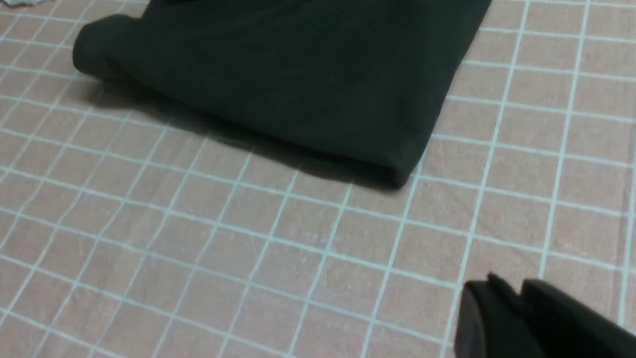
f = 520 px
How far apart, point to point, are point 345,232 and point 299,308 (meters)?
0.064 meters
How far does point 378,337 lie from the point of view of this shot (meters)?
0.339 meters
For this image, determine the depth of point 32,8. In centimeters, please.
62.4 centimeters
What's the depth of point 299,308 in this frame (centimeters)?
36.0 centimeters
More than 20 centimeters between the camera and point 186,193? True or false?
True
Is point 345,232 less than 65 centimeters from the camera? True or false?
True
